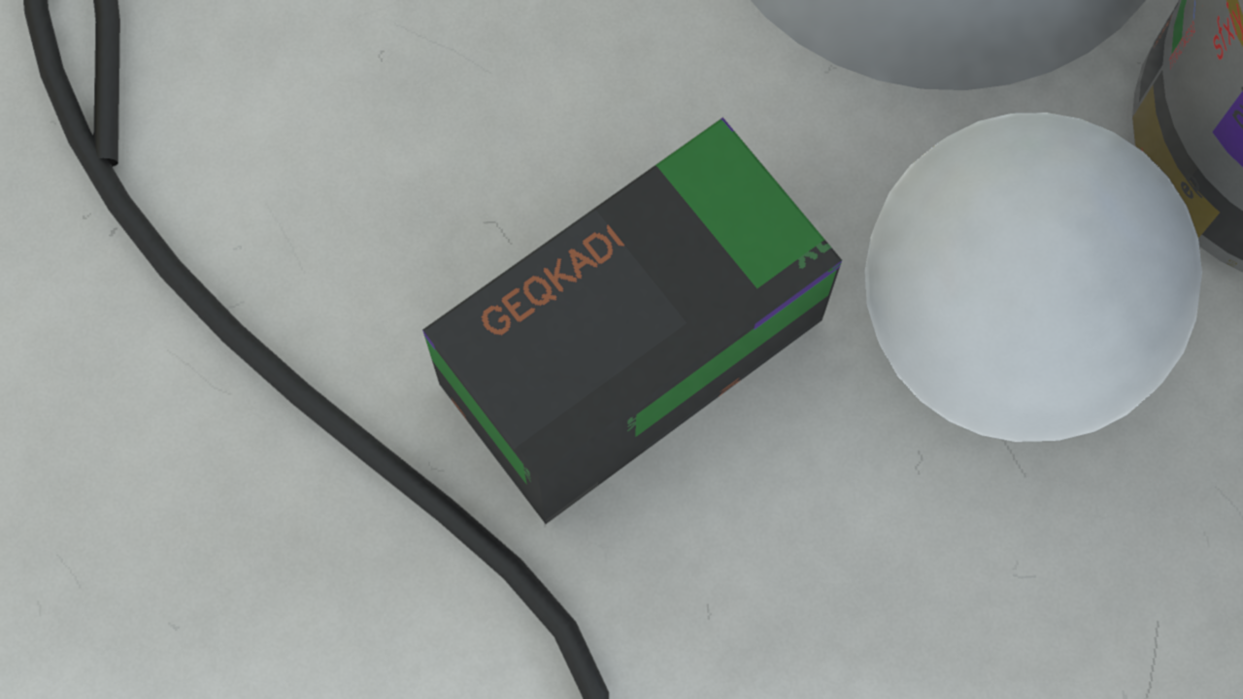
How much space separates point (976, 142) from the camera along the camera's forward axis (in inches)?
15.42

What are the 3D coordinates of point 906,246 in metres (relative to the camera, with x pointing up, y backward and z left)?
(0.020, -0.390, -0.055)

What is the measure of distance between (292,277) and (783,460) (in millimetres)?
115

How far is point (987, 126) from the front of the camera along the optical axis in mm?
396

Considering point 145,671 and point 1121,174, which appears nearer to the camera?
point 1121,174

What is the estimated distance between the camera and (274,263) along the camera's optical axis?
44.3 centimetres

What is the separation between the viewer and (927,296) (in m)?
0.385

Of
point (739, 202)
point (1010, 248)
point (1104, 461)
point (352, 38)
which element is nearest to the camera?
point (1010, 248)

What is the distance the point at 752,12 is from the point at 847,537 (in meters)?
0.124

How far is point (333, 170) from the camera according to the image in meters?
0.449

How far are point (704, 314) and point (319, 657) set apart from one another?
4.28 inches

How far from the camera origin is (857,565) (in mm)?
424

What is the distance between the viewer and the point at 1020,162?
1.255 ft

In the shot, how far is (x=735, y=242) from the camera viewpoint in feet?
1.314

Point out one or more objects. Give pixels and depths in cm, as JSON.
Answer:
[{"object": "ball", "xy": [1033, 277], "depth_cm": 37.5}]

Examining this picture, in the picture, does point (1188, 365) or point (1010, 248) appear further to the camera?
point (1188, 365)

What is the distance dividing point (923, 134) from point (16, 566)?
219 millimetres

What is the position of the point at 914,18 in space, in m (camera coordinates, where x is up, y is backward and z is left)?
(0.070, -0.424, -0.062)
